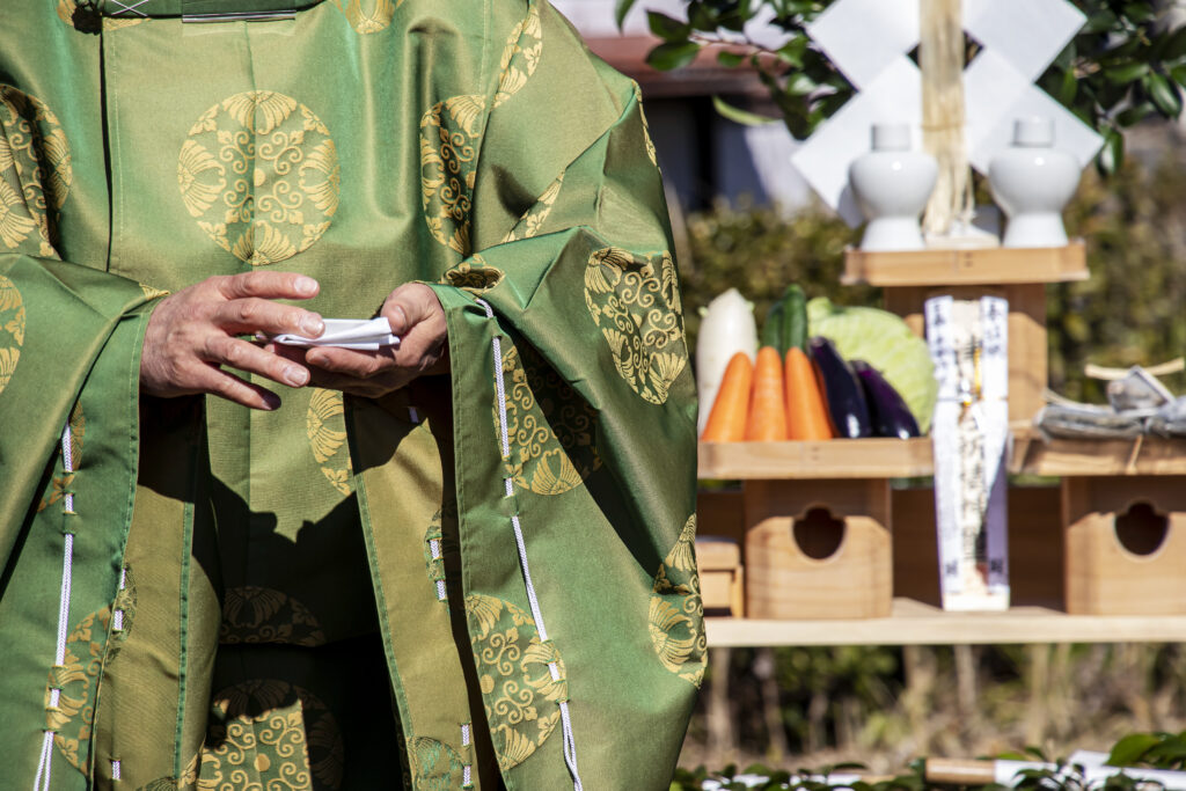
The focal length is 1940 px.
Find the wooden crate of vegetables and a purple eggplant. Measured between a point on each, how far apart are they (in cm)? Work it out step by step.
Wooden crate of vegetables: pixel (817, 444), depth ≈ 192.6 cm
Purple eggplant: pixel (841, 392), depth ≈ 196.7 cm
Gap across the image ≈ 6.0 cm
Depth gap = 196.7 − 192.6 = 4.1 cm
Total distance = √(gap across the image² + depth gap²) = √(6.0² + 4.1²) = 7.3 cm
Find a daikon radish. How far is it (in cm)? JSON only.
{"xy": [722, 344], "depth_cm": 209.3}
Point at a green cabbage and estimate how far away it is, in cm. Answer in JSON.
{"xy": [880, 350], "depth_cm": 204.4}
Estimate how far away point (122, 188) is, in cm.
155.6
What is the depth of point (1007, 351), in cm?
204.5
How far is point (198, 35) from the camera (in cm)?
159.1
